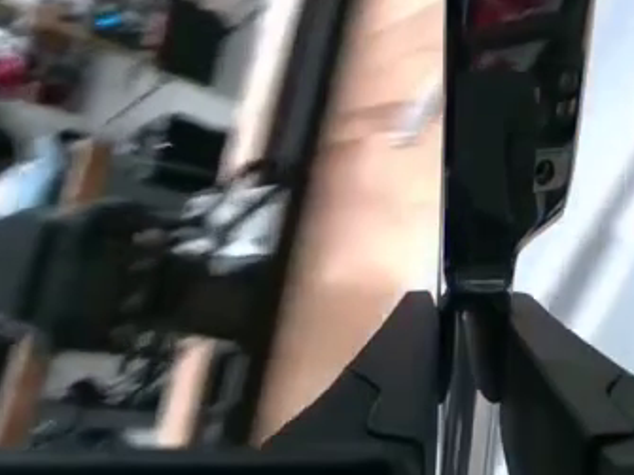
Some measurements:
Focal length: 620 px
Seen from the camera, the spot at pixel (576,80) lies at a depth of 0.080m.
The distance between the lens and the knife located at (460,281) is 0.093m.
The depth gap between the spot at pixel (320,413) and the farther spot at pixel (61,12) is 3.710m.
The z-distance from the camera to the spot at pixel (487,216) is 0.088m.
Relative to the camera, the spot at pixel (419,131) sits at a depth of 0.341m.
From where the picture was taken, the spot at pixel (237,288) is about 0.428m away.
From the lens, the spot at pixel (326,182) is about 0.423m away.
